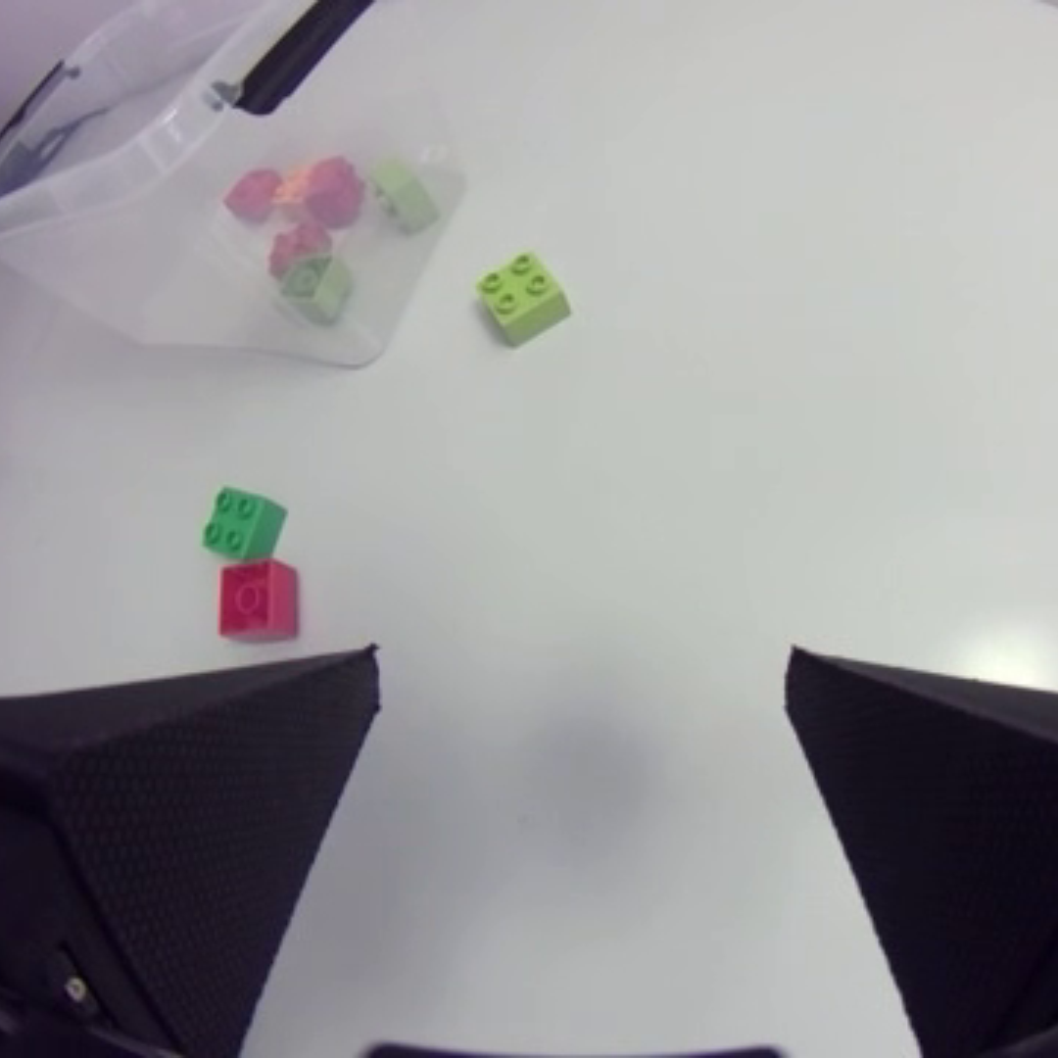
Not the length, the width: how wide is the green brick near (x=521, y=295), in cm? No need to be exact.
Around 3 cm.
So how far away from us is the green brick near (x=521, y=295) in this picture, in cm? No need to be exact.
Around 29 cm.
